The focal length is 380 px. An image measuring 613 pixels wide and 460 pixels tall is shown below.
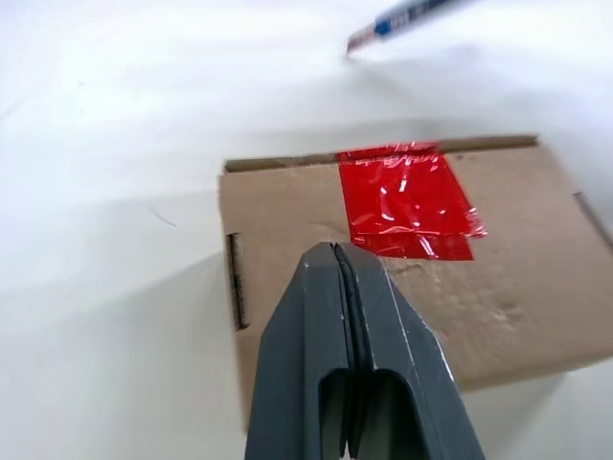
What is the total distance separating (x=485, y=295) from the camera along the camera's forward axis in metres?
0.11

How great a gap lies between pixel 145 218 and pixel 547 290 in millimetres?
179

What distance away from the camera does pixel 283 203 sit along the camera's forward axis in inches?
4.90

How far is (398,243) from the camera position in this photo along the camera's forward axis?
0.12 meters

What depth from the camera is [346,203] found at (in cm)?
12.7

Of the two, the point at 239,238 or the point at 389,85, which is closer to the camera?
the point at 239,238

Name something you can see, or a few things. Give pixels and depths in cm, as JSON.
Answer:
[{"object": "box", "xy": [498, 288], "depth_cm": 11.2}]

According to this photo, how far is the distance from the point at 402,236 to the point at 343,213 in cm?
2.1

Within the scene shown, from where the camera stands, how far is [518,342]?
0.10m

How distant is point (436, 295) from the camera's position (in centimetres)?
10.9

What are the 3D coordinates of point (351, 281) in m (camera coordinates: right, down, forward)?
(0.009, 0.010, 0.073)

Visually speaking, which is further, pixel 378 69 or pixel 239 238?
pixel 378 69

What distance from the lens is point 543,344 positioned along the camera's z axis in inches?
4.09

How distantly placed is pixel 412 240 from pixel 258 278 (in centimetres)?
5.1

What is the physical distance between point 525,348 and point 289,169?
90 millimetres

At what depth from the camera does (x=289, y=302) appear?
7.0cm

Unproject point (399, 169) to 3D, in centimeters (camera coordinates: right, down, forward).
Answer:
(3.4, -2.2, 13.6)
